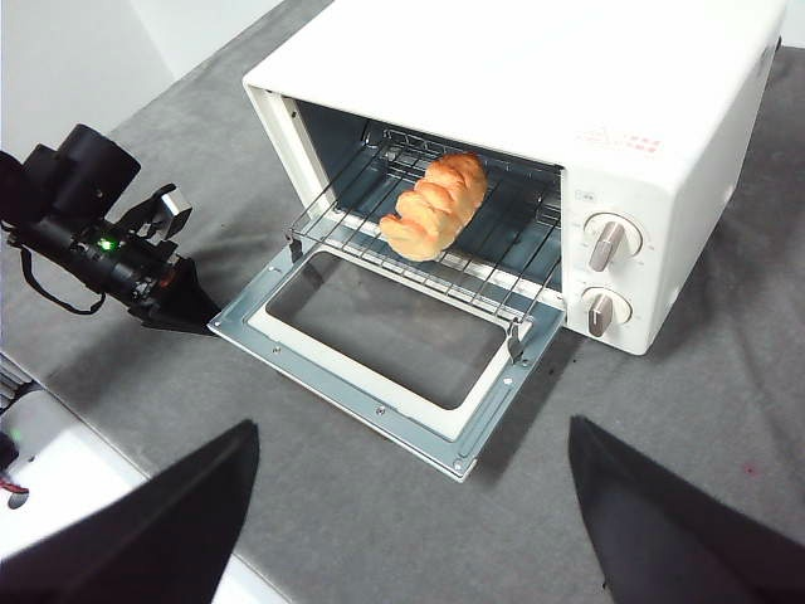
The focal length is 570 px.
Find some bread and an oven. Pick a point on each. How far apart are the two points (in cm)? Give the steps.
Bread: at (434, 205), depth ≈ 45.1 cm
Oven: at (527, 76), depth ≈ 39.6 cm
Gap in the image plane ≈ 10.2 cm
Depth gap = 45.1 - 39.6 = 5.5 cm
Distance = sqrt(gap in the image plane^2 + depth gap^2) = sqrt(10.2^2 + 5.5^2) = 11.6 cm
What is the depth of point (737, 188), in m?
0.558
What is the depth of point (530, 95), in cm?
38.3
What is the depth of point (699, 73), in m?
0.359
